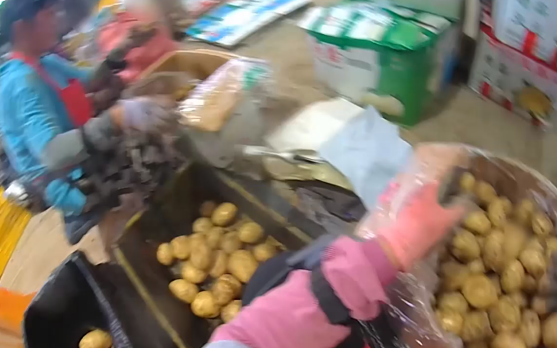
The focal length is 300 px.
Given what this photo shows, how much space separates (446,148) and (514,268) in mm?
282

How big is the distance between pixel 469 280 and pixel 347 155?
0.473 meters

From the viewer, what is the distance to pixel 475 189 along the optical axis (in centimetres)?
56.1

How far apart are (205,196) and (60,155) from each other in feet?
1.611

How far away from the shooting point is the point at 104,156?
79.2 cm

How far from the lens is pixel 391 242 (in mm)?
292

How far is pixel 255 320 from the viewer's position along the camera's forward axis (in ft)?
0.942

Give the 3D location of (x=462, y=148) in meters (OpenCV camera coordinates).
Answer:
(0.379, -0.067, 0.533)

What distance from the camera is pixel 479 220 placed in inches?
19.03

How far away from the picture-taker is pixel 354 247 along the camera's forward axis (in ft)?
1.000

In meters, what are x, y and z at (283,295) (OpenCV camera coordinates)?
(0.006, 0.132, 0.306)

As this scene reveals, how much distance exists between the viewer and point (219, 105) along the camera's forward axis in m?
0.778

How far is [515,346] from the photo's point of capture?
0.340 meters

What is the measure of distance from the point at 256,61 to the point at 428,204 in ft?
2.591

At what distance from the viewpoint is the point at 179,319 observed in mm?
906

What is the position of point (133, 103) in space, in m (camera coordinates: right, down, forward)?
(-0.327, -0.173, 0.621)
